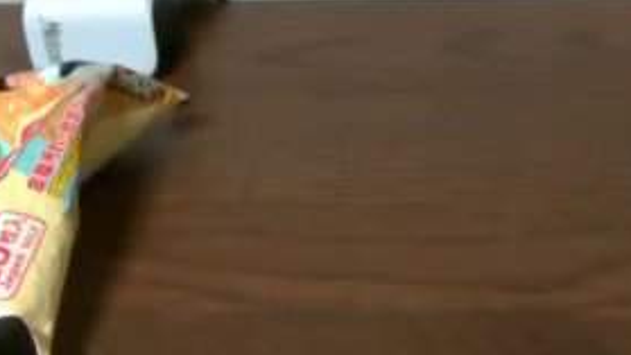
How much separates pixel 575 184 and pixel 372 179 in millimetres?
109

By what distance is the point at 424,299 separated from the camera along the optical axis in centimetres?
32.6

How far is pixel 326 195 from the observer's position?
39.5 centimetres

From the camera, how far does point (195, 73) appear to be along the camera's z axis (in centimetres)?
52.4

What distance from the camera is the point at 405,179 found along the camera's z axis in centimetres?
39.8

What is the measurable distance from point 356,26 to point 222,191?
8.30 inches

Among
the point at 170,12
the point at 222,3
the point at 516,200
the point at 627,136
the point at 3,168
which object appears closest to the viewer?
the point at 3,168

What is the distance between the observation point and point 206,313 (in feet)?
1.110

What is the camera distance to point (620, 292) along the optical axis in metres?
0.314

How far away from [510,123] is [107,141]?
0.745 ft

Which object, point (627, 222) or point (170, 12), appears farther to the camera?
point (170, 12)

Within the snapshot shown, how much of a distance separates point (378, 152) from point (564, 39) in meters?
0.189

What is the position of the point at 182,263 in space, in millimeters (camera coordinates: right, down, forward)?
(-62, 40, 367)

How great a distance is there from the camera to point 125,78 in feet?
1.359

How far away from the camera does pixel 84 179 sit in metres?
0.394

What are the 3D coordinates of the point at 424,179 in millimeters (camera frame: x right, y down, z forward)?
(60, 1, 396)

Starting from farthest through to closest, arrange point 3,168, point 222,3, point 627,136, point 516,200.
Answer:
point 222,3
point 627,136
point 516,200
point 3,168

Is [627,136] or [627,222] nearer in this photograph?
[627,222]

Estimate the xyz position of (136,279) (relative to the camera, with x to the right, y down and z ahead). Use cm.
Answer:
(-8.2, 4.7, 36.2)

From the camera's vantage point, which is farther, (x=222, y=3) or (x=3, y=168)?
(x=222, y=3)

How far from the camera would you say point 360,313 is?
1.067 feet

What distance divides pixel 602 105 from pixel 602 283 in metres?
0.156

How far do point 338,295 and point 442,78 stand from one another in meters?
0.205
